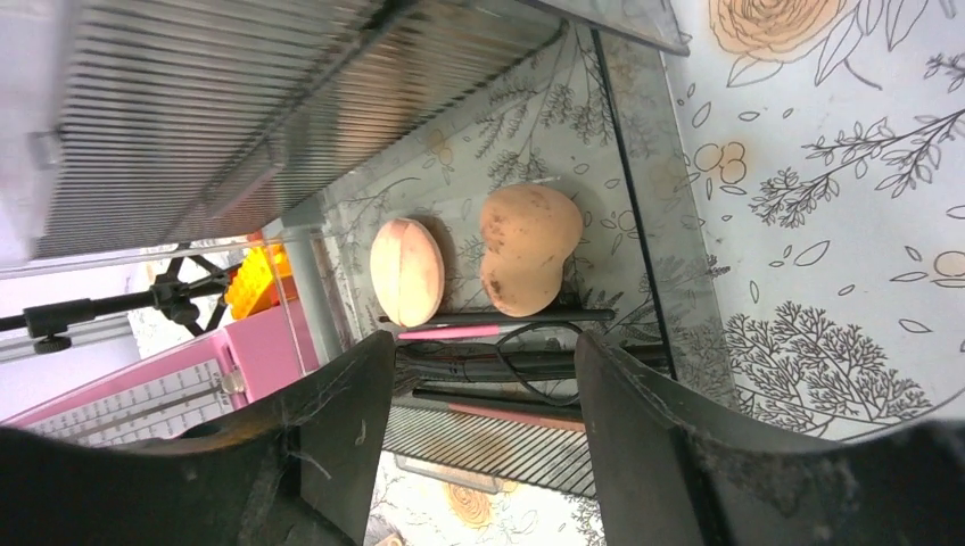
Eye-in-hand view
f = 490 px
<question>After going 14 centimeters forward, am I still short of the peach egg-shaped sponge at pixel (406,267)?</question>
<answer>no</answer>
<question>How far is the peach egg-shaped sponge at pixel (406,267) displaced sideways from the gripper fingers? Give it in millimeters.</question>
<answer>left by 41 millimeters</answer>
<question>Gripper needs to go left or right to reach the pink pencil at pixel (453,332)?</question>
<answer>left</answer>
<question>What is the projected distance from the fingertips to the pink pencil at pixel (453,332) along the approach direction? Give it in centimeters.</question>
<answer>approximately 6.3 centimeters</answer>
